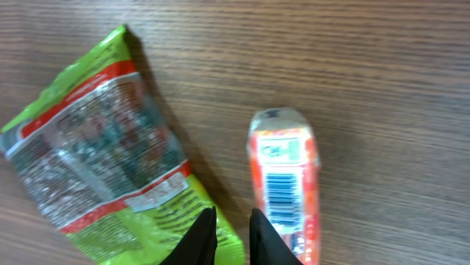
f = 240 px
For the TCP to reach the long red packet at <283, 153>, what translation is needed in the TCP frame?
2.0 centimetres to the right, 2.4 centimetres up, 1.0 centimetres forward.

